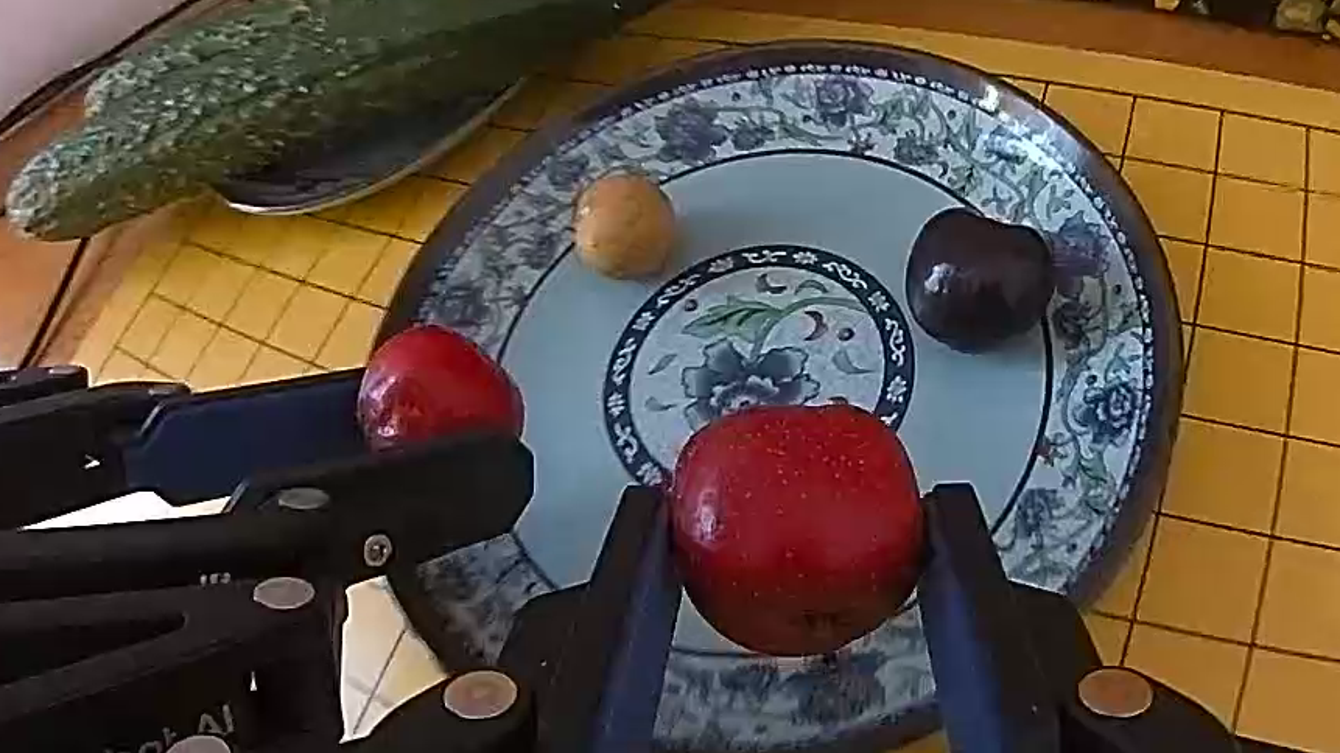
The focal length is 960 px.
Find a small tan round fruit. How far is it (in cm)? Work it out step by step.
Location: (624, 215)
Edge pixels: (624, 171), (624, 277)
Size in the image = 277 − 171 = 106 px
True size ≈ 2.4 cm
Depth = focal length × true size / size in the image = 960 × 2.4 / 106 = 21.7 cm
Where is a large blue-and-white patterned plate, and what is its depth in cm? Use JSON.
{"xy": [805, 167], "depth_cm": 23.5}
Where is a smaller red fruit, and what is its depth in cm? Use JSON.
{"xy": [425, 385], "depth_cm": 15.5}
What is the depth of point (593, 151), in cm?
24.3
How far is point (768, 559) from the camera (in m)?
0.102
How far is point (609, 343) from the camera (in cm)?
21.5
